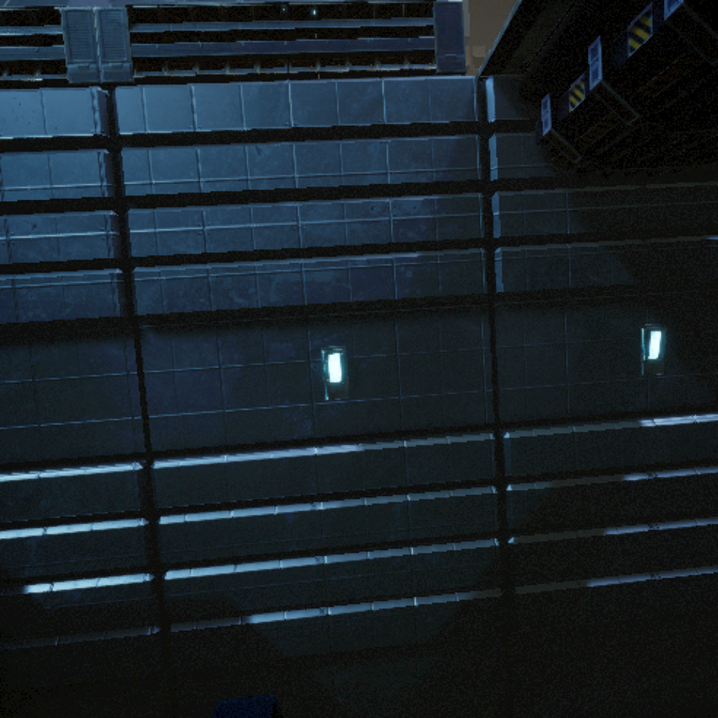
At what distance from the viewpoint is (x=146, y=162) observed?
294 inches

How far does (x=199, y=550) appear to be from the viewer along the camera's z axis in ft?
25.7

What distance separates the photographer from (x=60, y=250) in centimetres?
748

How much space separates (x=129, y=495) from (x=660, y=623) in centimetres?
985

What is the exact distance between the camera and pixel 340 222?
25.2ft

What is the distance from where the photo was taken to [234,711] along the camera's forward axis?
2762 millimetres

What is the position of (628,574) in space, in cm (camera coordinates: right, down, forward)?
(492, 393, 836)

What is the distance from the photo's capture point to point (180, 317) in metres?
7.70

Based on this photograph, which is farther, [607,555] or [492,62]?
[607,555]

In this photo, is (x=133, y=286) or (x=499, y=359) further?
(x=499, y=359)

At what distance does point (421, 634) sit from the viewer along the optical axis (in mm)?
8118

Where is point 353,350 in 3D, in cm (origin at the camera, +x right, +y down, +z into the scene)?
(-8, -13, 801)

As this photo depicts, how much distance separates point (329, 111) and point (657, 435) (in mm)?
7879

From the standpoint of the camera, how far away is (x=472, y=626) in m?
8.16

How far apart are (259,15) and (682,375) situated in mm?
9655

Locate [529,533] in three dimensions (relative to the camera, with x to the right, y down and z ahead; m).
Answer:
(3.06, 3.14, 8.29)

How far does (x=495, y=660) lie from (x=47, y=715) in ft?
25.9

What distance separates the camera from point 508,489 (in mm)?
8116

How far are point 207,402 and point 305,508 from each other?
8.02ft

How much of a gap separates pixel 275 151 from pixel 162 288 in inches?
112

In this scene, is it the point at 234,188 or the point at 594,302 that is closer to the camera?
the point at 234,188
